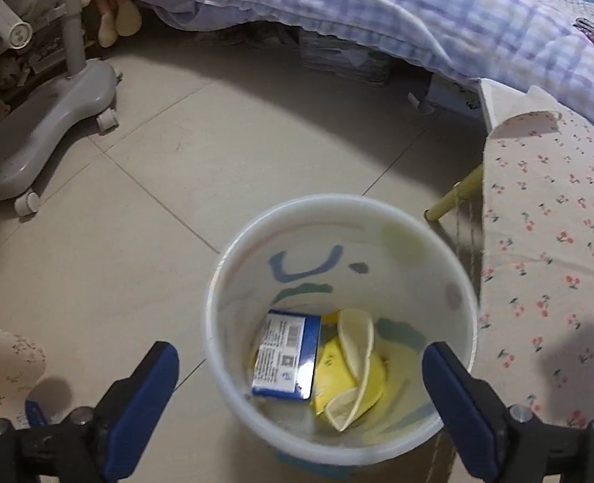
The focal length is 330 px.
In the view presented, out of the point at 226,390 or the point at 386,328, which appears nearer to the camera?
the point at 226,390

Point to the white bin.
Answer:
(226,307)

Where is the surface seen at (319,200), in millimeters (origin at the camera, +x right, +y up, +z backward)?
(17, 31, -244)

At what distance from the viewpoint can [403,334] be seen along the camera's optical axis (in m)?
0.30

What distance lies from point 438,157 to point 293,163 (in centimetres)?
35.1

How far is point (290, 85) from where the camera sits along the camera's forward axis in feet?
2.86

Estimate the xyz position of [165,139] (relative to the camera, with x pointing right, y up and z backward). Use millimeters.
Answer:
(-323, 254, -747)

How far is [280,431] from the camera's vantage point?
0.515 ft

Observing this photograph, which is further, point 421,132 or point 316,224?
point 421,132

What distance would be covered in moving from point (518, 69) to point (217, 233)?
606 mm

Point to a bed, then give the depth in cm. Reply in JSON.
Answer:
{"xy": [394, 11], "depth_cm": 47.4}

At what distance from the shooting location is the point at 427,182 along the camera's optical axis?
0.68 meters

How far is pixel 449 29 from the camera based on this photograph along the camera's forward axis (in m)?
0.45

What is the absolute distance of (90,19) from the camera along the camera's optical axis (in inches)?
36.87

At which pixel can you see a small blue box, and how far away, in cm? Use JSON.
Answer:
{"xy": [286, 360], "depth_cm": 30.1}

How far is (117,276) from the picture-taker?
1.793 feet

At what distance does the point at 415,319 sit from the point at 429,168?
20.74 inches

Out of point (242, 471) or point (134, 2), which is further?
point (134, 2)

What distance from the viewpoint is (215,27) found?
2.805 ft

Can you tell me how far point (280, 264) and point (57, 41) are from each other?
1.43 metres
